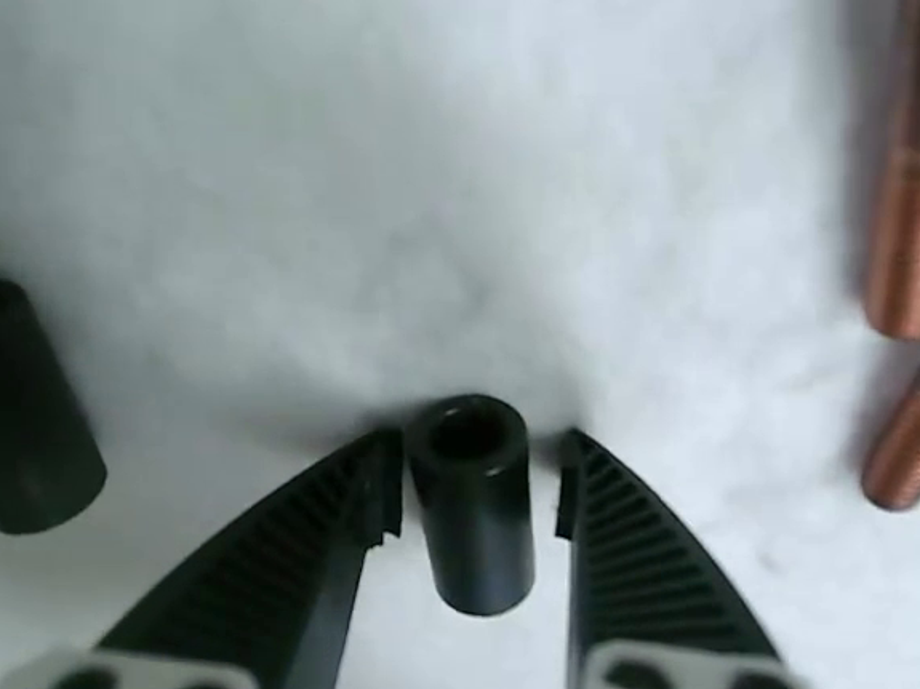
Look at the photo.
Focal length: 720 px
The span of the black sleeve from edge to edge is 0.018 m.
